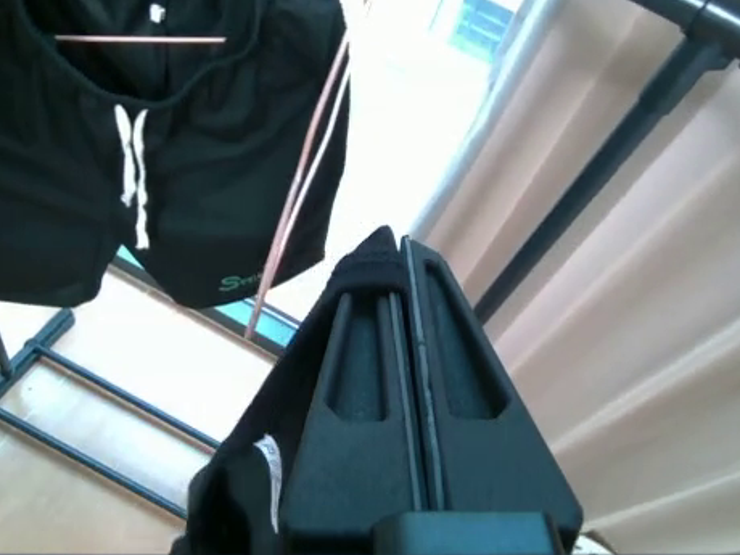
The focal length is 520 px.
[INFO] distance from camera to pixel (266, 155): 61.2 centimeters
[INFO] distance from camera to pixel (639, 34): 51.7 centimeters
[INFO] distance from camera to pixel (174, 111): 47.4 centimeters
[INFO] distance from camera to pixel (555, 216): 41.3 centimeters
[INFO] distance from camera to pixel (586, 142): 59.8 centimeters
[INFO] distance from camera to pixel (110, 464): 113.3 centimeters
